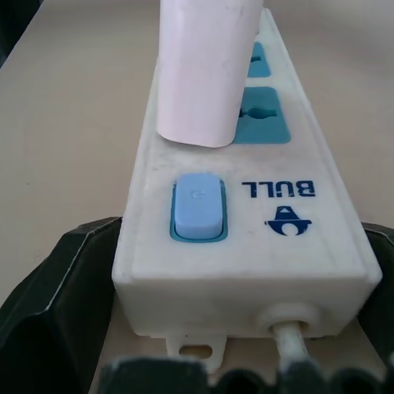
the blue switch @ x=199, y=209 how wide
I need it in centimetres. Number only.
Answer:
1.1
For this image, determine the depth of the blue switch @ x=199, y=209. I need it in centimetres. Number only.
Answer:
7.4
